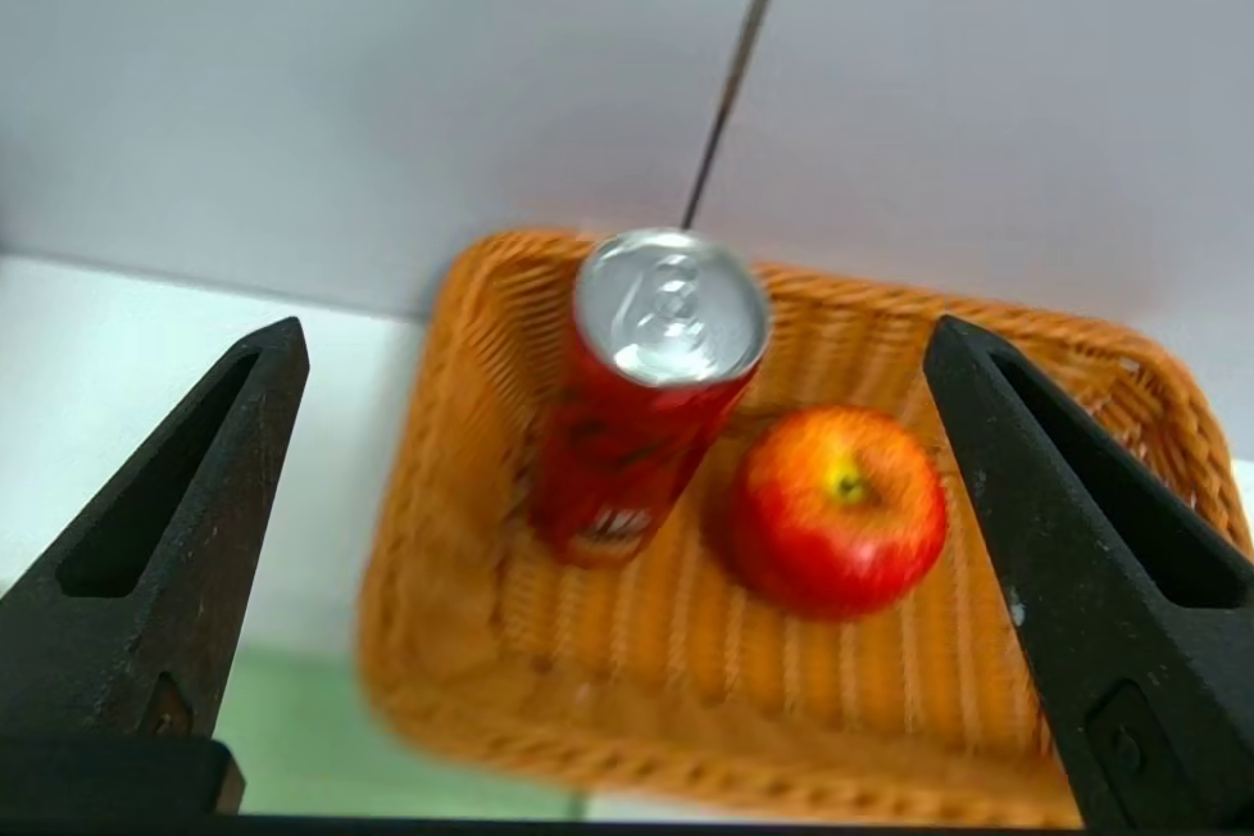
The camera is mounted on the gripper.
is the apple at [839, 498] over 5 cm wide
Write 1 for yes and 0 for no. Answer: 1
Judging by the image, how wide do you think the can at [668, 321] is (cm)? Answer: 4.8 cm.
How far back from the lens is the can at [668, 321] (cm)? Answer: 22.5 cm.
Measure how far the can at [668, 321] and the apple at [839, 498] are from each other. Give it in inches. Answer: 4.4 in.
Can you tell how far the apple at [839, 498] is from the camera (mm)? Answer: 292 mm.
